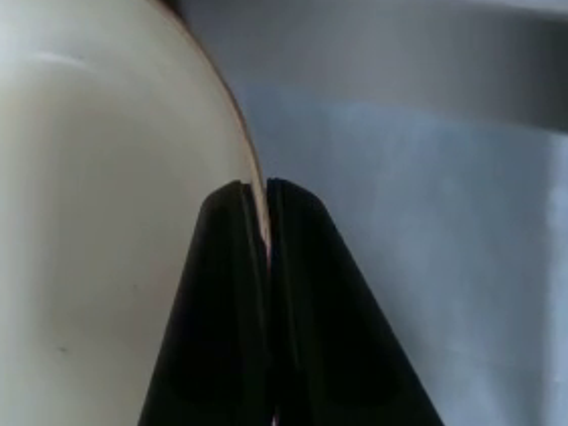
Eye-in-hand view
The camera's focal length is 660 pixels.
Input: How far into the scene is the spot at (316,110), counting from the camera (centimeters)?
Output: 79 centimeters
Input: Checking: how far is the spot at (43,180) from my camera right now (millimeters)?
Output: 153 millimeters
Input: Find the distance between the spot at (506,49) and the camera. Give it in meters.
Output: 0.63 meters
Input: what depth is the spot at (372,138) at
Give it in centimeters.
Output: 77 centimeters
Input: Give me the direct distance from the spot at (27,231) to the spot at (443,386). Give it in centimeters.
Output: 67 centimeters
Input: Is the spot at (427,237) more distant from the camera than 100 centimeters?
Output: no
